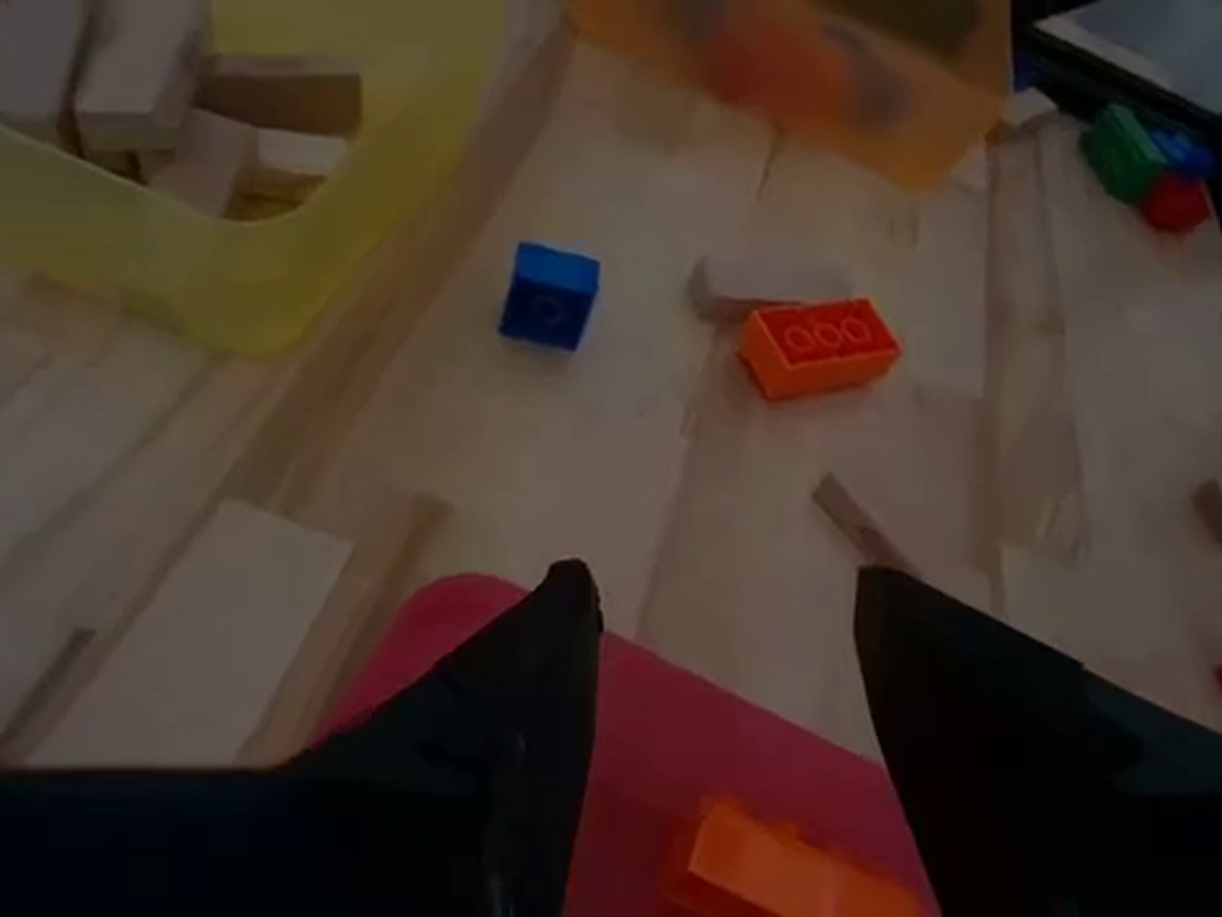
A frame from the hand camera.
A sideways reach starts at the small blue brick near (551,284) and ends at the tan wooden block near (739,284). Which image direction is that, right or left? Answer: right
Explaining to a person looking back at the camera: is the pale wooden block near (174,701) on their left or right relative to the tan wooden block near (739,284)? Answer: right
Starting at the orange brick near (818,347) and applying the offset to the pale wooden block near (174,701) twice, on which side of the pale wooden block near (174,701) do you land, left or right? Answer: left
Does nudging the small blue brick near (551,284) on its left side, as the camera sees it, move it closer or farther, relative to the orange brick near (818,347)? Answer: closer
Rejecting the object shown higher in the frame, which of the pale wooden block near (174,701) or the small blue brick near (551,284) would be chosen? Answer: the pale wooden block
